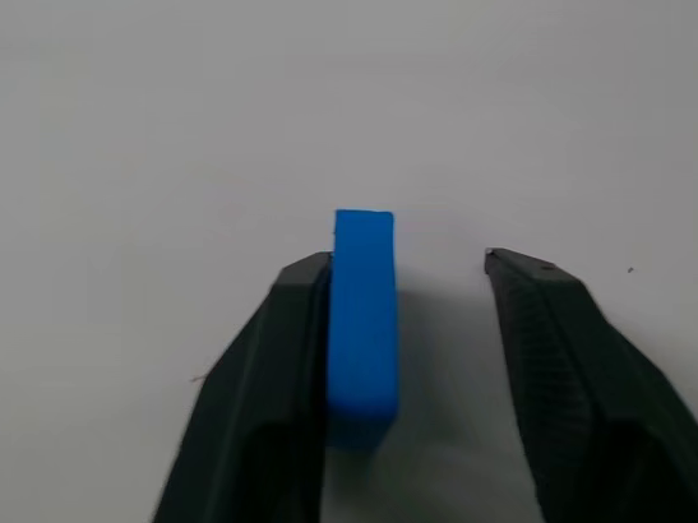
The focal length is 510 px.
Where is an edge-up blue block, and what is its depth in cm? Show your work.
Position in the image: (363, 324)
Edges: (328, 330), (397, 330)
Size in the image = 397 - 328 = 69 px
Actual size ≈ 1.0 cm
Depth = focal length · actual size / size in the image = 510 · 1.0 / 69 = 7.4 cm
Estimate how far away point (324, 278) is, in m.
0.082
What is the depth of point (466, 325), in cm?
9.3
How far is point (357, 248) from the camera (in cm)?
8.4
